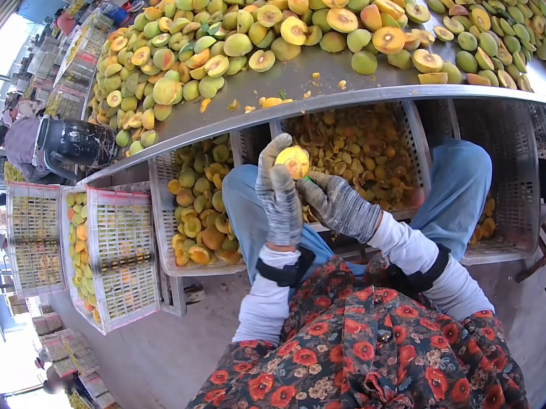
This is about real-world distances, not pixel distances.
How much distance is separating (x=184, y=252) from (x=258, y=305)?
0.425m

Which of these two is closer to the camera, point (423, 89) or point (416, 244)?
point (416, 244)

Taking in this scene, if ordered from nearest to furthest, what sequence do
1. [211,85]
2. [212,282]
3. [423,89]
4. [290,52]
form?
[423,89] → [290,52] → [211,85] → [212,282]

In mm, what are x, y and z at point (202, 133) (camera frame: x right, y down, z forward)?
(-131, -132, 384)

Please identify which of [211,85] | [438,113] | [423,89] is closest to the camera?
[423,89]

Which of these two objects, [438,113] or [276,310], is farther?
[438,113]

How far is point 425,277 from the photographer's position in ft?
0.768

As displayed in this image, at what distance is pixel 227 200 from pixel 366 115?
42.5 centimetres

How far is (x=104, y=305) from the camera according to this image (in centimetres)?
52.6

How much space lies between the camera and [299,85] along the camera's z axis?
37.9 cm

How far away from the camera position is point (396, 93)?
278 mm

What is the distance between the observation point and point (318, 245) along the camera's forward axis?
17.10 inches

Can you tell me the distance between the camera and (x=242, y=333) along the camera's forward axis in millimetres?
304

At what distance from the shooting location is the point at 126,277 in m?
0.640

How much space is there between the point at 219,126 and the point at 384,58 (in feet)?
1.146

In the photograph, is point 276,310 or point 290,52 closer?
point 276,310

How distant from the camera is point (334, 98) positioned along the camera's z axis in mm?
309

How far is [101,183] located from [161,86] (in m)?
1.179

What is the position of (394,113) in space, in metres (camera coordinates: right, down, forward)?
(0.340, -0.249, 0.513)

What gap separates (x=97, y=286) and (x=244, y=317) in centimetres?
56.9

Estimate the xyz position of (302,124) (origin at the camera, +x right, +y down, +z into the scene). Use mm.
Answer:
(83, -220, 583)

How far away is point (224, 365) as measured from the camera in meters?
0.215

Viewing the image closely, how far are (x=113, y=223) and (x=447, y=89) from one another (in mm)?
954
